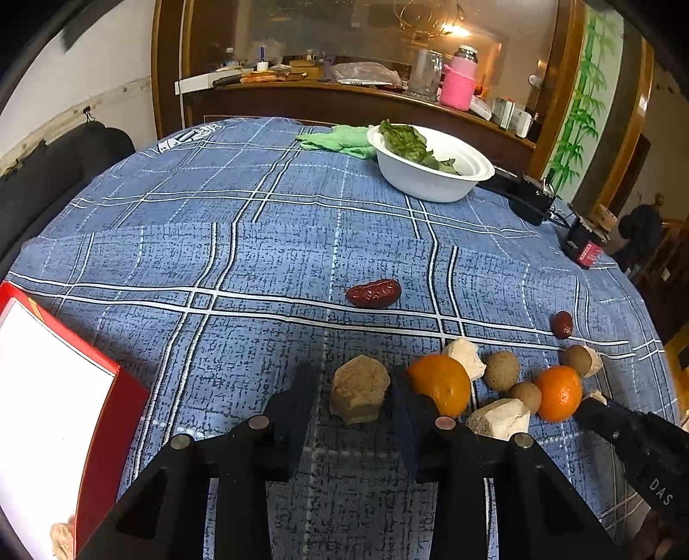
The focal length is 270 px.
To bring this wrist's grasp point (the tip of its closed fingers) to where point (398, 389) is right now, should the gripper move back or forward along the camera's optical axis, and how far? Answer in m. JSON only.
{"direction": "back", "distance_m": 0.033}

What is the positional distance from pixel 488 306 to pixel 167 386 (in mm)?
211

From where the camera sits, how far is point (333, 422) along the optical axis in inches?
4.44

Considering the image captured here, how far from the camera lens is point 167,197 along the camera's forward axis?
0.219 metres

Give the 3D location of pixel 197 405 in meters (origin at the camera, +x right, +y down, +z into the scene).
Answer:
(-0.071, 0.048, 0.107)

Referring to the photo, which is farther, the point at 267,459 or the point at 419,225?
the point at 419,225

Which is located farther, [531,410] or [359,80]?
[359,80]

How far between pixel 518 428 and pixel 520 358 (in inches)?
2.60

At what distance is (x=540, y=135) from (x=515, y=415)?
70.7 cm

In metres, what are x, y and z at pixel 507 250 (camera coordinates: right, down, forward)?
(0.155, -0.054, 0.217)

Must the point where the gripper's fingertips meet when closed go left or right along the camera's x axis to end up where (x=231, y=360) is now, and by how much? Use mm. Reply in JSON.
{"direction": "left", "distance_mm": 58}

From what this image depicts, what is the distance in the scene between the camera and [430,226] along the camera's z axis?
23.2cm

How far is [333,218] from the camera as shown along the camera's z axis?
215mm

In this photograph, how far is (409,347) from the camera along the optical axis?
0.473 feet

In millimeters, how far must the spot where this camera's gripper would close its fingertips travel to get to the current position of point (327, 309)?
42

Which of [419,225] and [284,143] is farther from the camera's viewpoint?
[284,143]

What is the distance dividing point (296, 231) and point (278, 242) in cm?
1.4

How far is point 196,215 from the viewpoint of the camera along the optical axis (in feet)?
0.657

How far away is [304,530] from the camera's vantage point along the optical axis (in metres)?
0.079

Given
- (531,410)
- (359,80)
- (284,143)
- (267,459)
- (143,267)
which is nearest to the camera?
(267,459)

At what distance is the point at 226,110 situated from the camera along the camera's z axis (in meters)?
0.634

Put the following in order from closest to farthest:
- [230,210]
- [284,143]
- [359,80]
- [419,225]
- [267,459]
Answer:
1. [267,459]
2. [230,210]
3. [419,225]
4. [284,143]
5. [359,80]

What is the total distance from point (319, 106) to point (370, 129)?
1.424ft

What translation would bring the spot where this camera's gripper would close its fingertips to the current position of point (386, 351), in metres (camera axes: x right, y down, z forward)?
(0.022, -0.010, 0.010)

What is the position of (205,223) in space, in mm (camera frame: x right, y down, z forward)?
(-99, -58, 163)

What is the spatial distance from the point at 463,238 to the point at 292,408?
0.717ft

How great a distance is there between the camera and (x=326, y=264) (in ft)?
0.582
